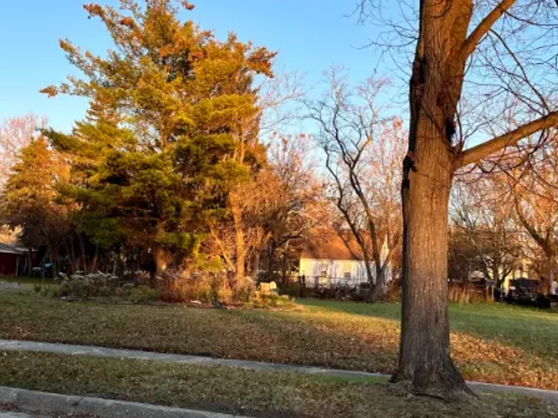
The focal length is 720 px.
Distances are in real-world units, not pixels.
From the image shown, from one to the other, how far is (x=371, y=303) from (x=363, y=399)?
29.5 m

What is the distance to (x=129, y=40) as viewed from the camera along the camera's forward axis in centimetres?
3407

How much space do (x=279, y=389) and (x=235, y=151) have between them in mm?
23438

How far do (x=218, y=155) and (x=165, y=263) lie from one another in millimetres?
5295

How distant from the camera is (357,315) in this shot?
23.5m

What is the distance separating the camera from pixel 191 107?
30070mm

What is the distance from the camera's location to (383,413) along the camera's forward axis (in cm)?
713

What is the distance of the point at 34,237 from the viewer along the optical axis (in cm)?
4851

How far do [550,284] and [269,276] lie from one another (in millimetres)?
19163

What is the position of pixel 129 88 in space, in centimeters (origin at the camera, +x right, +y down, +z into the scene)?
(-702, -564, 3291)

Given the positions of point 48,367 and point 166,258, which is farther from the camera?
point 166,258

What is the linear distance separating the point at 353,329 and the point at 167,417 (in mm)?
10002

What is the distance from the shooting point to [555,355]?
13.8 metres

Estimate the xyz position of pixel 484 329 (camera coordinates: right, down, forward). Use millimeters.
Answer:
(5234, 3101, 19307)

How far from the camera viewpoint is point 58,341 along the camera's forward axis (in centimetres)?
1256

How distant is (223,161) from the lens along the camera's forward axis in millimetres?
29612

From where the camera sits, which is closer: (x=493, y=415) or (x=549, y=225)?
(x=493, y=415)

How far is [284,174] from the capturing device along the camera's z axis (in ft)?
130

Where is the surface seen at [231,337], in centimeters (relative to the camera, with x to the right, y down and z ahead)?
(-92, 247, 1374)

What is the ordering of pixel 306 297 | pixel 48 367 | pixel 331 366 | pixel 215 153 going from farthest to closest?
pixel 306 297 > pixel 215 153 > pixel 331 366 > pixel 48 367

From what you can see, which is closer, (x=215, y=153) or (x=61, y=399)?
(x=61, y=399)

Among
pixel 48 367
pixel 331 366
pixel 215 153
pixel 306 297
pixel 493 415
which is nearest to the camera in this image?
pixel 493 415

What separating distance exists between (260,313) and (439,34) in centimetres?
1365
